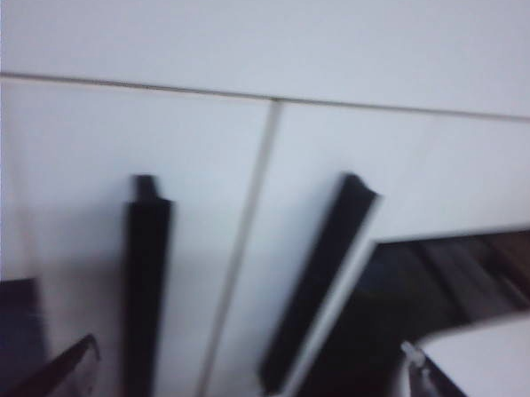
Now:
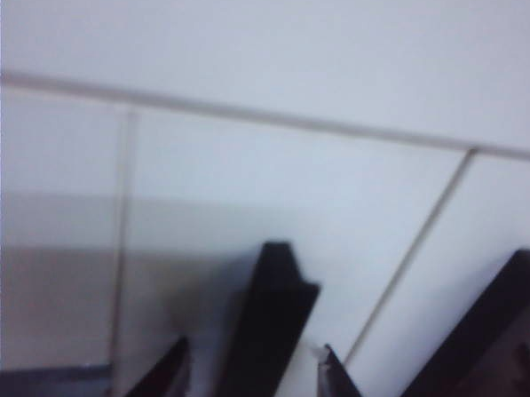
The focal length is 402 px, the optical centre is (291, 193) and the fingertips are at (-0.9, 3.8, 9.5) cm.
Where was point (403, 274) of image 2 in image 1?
[258, 196]
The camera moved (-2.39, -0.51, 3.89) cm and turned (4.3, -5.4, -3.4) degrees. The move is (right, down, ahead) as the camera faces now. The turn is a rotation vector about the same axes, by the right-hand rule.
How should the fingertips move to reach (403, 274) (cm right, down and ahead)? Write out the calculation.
Same point in image 1: (258, 196)
Lens distortion: small
With the camera's turn undone = (258, 196) rotated by (-4.3, 5.4, 3.4) degrees = (295, 225)
Shift in x = 295 - 403 = -108 px
Pixels from centre = 295 - 291 = 4 px
Depth = (focal length * move right - pixels from centre * move ahead) / shift = (402 * (-2.39) - 4 * 3.89) / (-108) = (-960.78 - 15.56) / (-108) = -976.34 / (-108) = 9.0 cm
Right of the camera = (x - centre x) * depth / focal length = (403 - 291) * 9.0 / 402 = 2.5 cm
Down from the camera = (y - centre y) * depth / focal length = (274 - 193) * 9.0 / 402 = 1.8 cm
From the fingertips = (right, down, depth) - fingertips = (2.5, 1.8, 9.0) - (-0.9, 3.8, 9.5) = (3.4, -2.0, -0.5) cm
Between the fingers? no
